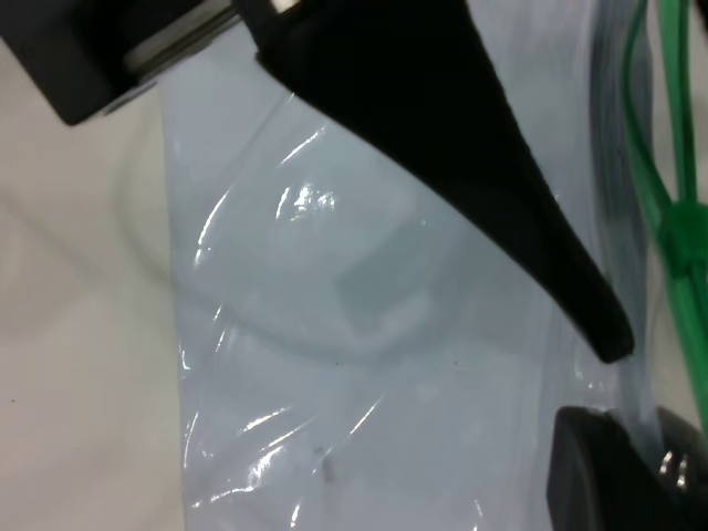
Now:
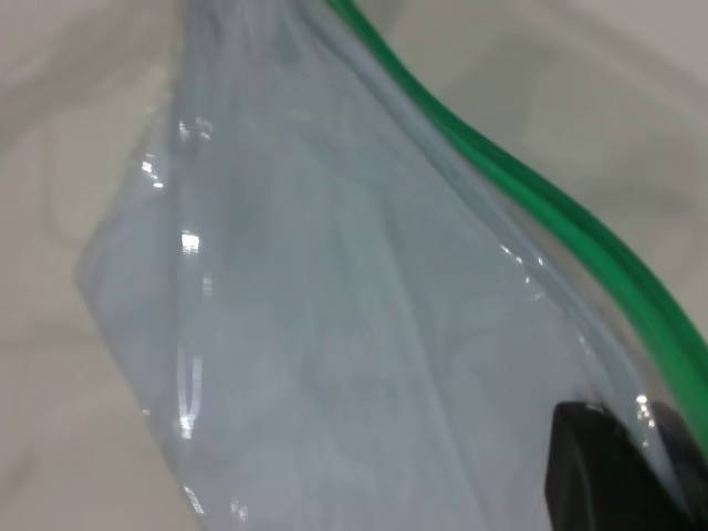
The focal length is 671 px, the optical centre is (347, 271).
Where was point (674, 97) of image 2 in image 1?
out of view
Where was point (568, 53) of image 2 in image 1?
out of view
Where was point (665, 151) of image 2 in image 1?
out of view
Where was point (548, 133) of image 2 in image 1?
out of view
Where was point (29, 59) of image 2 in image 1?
out of view
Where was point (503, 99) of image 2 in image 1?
out of view
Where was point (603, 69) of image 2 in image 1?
out of view
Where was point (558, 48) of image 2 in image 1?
out of view
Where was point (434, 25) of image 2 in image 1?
out of view
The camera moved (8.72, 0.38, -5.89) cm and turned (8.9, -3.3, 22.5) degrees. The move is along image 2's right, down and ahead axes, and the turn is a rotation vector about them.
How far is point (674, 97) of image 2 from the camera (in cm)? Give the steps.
Same point in image 1: out of view, so can't triangulate
Estimated depth ≈ 26.5 cm
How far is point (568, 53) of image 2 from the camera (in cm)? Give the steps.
Same point in image 1: out of view, so can't triangulate
Estimated depth ≈ 28.9 cm
